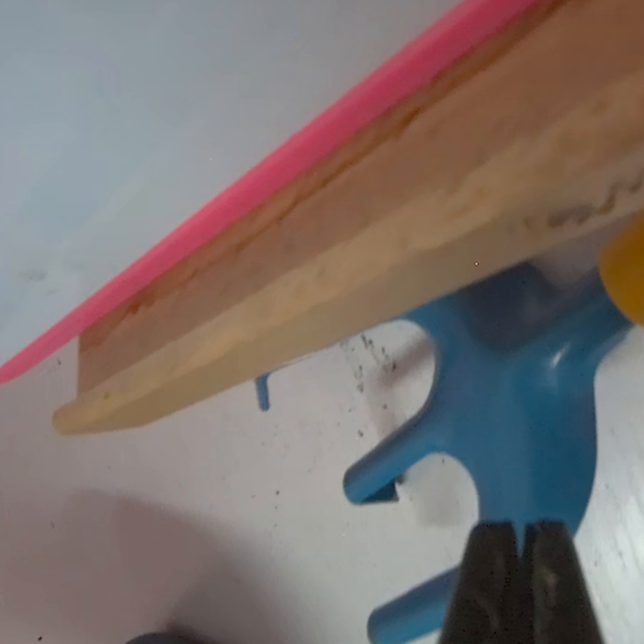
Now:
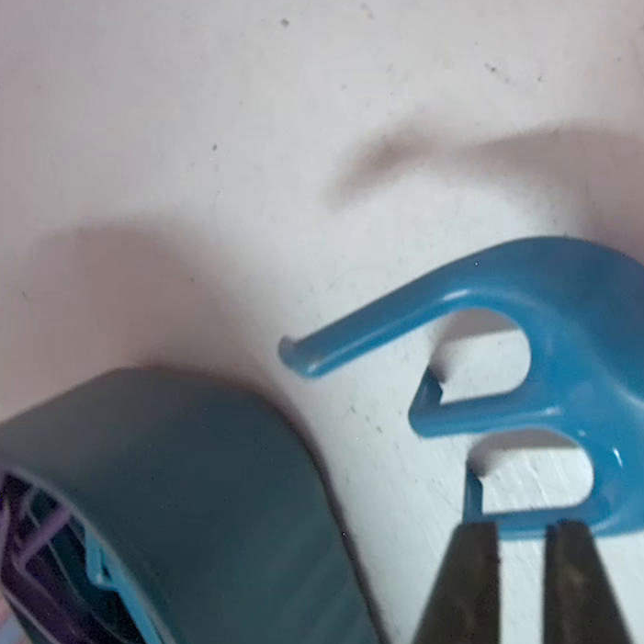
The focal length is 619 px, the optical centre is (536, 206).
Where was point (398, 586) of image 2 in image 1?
out of view
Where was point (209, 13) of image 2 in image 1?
[287, 397]
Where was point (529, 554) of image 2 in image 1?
out of view
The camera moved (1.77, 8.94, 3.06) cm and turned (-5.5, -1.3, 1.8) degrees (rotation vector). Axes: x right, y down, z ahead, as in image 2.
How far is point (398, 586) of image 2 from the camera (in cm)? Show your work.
Same point in image 1: out of view, so can't triangulate
Estimated depth ≈ 23.0 cm
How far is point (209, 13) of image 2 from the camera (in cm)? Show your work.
Same point in image 1: (287, 397)
Lens distortion: small, but non-square pixels can throw off triangulation
Estimated depth ≈ 17.2 cm
